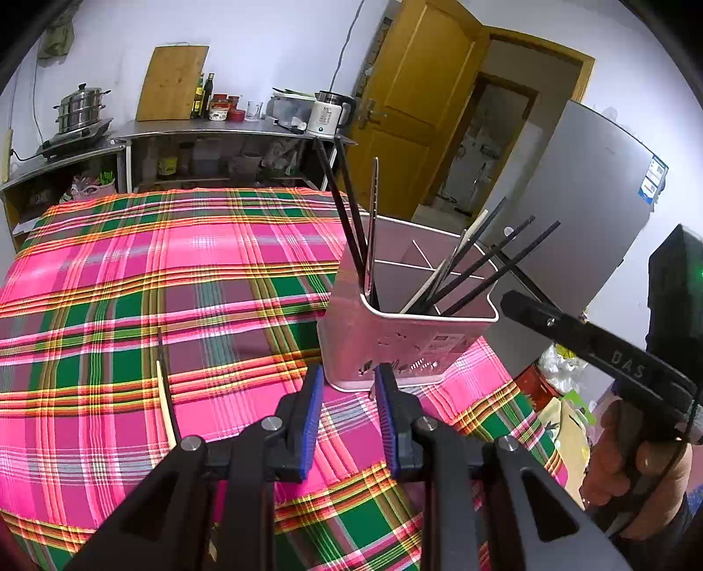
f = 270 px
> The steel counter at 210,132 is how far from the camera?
84.2 centimetres
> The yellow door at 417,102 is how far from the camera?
127.5 centimetres
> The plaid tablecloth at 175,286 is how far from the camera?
26.9 centimetres
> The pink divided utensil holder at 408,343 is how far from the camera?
22.3 centimetres
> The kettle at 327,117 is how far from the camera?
105.3 centimetres
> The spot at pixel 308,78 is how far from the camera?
118.3 centimetres
